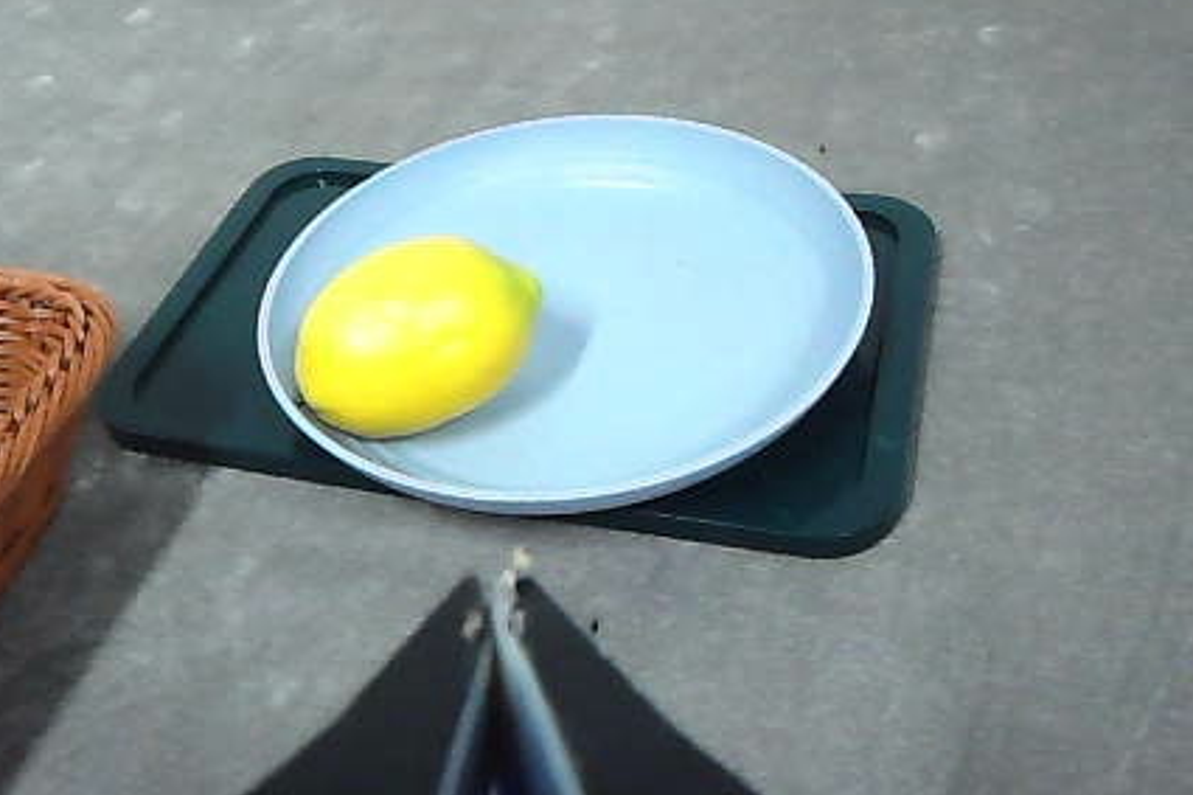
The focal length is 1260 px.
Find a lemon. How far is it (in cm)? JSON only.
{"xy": [414, 338], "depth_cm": 36.7}
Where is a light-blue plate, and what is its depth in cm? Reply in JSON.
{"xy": [703, 268], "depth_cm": 43.6}
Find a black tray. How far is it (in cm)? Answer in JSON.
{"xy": [826, 487], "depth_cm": 36.5}
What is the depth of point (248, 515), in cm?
39.8
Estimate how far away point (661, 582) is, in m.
0.358
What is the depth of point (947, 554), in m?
0.351
